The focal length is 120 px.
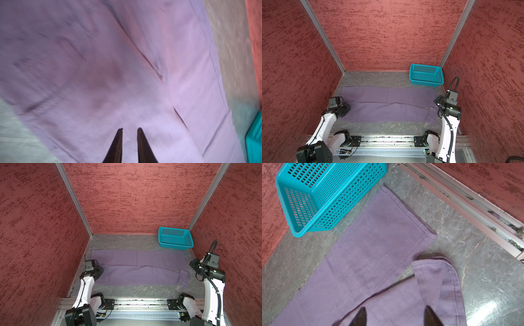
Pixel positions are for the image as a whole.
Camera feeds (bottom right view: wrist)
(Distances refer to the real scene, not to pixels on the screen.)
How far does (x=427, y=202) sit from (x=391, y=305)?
0.890 feet

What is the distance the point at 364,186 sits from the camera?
1.178 feet

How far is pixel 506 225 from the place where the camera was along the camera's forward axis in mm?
293

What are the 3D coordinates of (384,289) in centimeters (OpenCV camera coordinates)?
(-2.4, 11.6, 33.8)

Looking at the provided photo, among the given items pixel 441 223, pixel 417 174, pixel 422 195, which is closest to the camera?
pixel 441 223

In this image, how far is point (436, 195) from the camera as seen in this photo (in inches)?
12.37

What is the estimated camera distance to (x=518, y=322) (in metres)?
0.23

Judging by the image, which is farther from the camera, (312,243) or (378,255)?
(312,243)

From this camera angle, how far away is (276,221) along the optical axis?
1.685 ft

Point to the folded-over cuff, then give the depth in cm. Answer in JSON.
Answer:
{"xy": [438, 282], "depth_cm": 28.8}

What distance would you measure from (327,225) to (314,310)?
279mm

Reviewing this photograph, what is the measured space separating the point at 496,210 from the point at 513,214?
0.03 m

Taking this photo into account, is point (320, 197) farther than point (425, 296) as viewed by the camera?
Yes

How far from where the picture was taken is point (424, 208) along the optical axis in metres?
0.32

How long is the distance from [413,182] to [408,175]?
0.03m

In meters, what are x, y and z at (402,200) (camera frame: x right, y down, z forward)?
(0.027, -0.118, 0.349)

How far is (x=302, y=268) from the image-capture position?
46.9 cm

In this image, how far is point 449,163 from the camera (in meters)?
0.31
